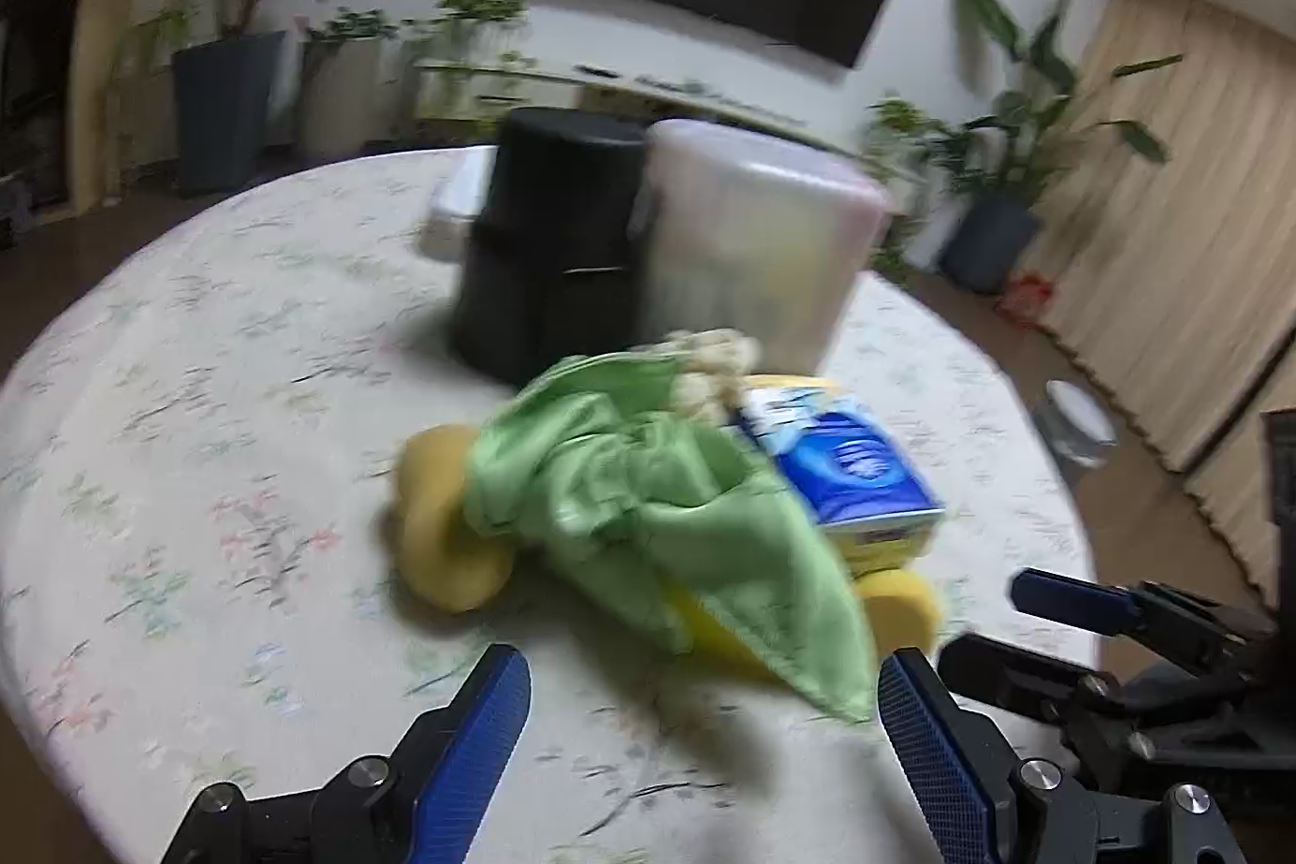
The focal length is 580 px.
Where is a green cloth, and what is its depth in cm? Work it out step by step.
Position in the image: (635, 496)
Endpoints: (508, 404), (866, 623)
Size in pixels = √((866 − 508)² + (623 − 404)²) = 420 px
True size ≈ 10.6 cm
Depth = focal length × true size ÷ size in pixels = 580 × 10.6 ÷ 420 = 14.6 cm
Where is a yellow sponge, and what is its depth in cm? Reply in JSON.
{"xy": [453, 568], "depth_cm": 14.3}
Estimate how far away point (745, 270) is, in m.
0.227
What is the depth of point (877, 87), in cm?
196.7
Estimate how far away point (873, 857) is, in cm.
14.7
